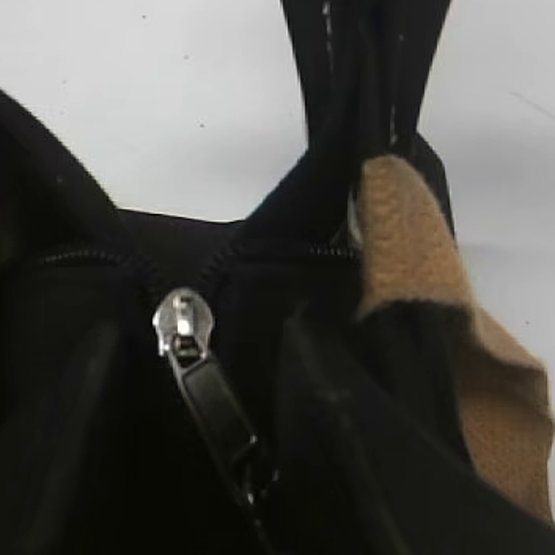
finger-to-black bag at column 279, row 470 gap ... 1.7 centimeters
